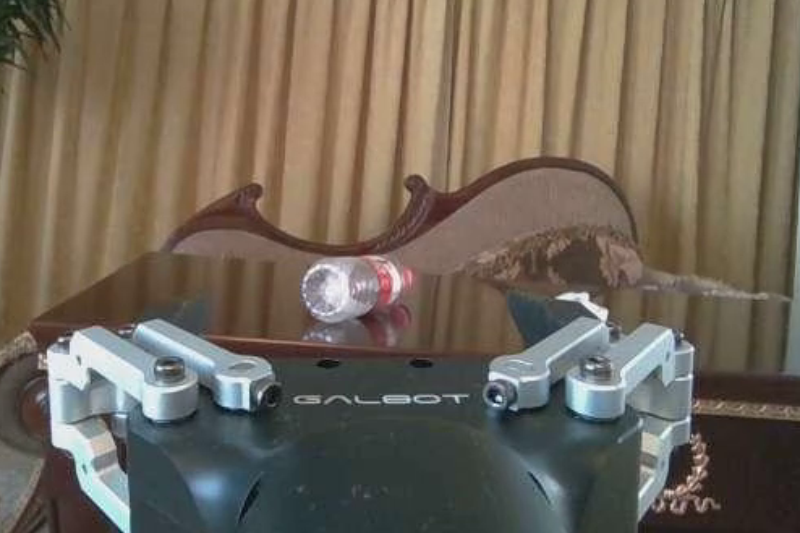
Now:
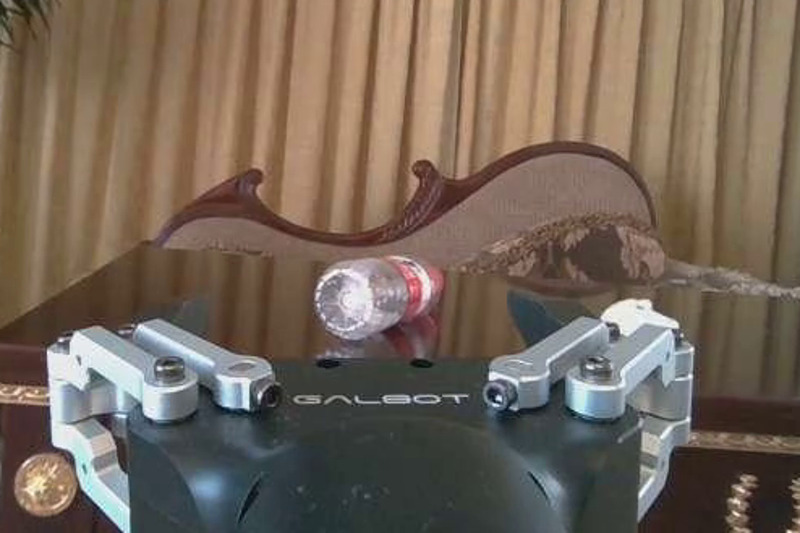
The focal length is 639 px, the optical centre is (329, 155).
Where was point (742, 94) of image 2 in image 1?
[723, 111]
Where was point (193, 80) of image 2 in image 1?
[196, 99]
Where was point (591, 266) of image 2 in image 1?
[572, 274]
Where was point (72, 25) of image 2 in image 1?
[80, 47]
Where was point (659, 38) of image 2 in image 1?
[642, 57]
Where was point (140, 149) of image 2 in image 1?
[145, 165]
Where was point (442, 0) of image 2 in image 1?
[434, 23]
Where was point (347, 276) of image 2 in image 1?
[329, 270]
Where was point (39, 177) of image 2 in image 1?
[49, 192]
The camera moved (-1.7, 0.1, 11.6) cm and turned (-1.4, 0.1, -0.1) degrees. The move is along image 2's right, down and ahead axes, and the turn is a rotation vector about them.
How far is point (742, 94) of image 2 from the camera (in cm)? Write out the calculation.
Same point in image 1: (723, 111)
Lens distortion: small
With the camera's turn undone = (723, 111) rotated by (1.4, -0.1, 0.1) degrees = (722, 96)
Shift in x = 722 - 742 = -20 px
Pixels from centre = 722 - 329 = 393 px
Depth = (focal length * move right - pixels from centre * move ahead) / shift = (639 * (-1.7) - 393 * 11.6) / (-20) = (-1086.3 - 4558.8) / (-20) = -5645.1 / (-20) = 282.3 cm
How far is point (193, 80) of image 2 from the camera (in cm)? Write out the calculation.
Same point in image 1: (196, 99)
Lens distortion: small
With the camera's turn undone = (196, 99) rotated by (1.4, -0.1, 0.1) degrees = (195, 83)
Shift in y = 83 - 80 = 3 px, too small to triangulate
Depth: about 260.7 cm
